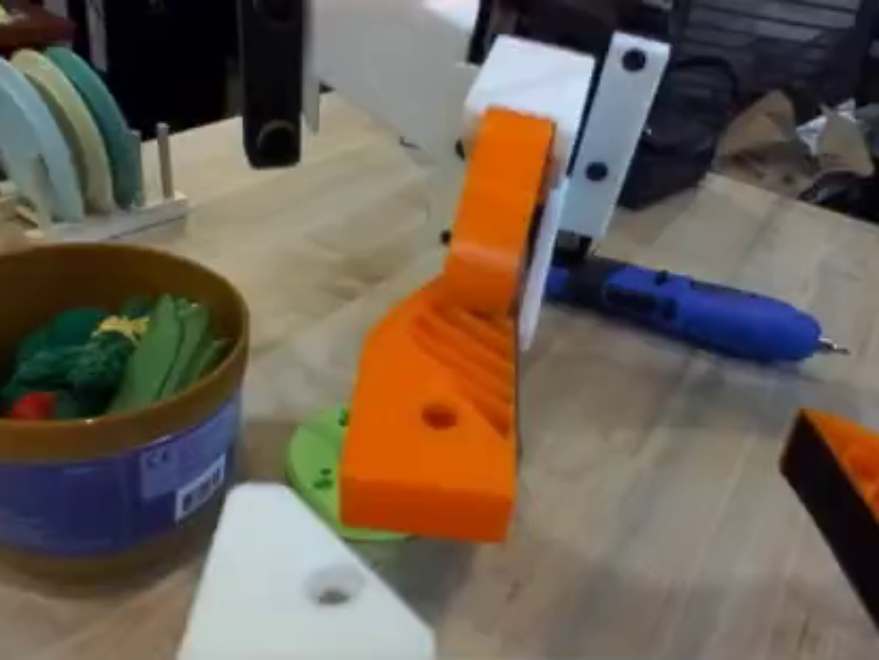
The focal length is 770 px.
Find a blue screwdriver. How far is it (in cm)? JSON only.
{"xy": [728, 320], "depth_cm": 55.3}
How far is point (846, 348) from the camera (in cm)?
61.0
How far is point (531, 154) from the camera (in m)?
0.204
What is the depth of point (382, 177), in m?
0.754
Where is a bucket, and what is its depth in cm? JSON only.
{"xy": [86, 497], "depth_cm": 28.9}
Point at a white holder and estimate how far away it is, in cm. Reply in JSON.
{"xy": [156, 211], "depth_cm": 60.1}
